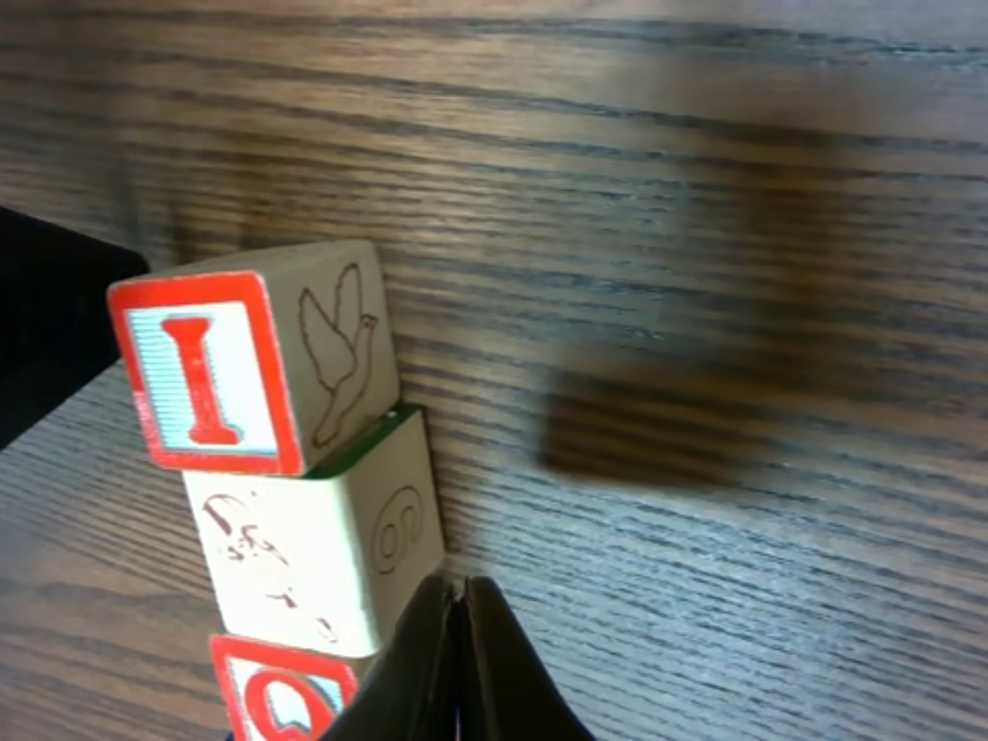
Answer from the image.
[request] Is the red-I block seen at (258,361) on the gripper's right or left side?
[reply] Left
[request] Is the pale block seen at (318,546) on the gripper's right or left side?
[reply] Left
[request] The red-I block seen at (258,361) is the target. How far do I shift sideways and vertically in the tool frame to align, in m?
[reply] Left by 0.03 metres, up by 0.03 metres
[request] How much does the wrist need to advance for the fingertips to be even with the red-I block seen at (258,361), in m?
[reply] 0.01 metres
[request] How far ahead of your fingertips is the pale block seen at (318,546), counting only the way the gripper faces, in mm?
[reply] 7 millimetres
